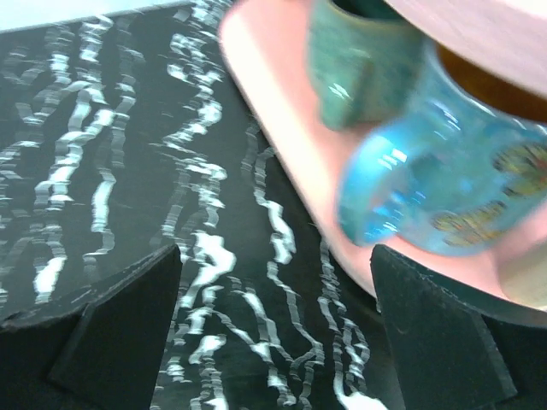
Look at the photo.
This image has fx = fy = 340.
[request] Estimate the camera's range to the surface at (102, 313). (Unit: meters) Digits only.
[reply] 0.085
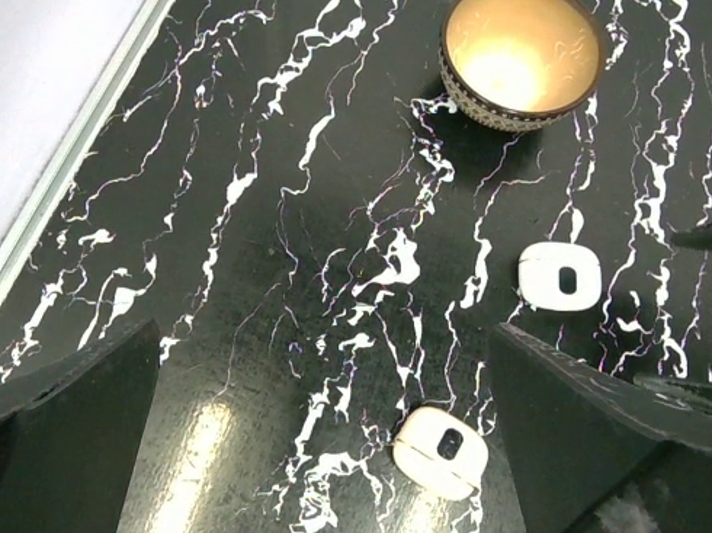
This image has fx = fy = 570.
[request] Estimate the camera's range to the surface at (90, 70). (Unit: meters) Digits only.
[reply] 0.408
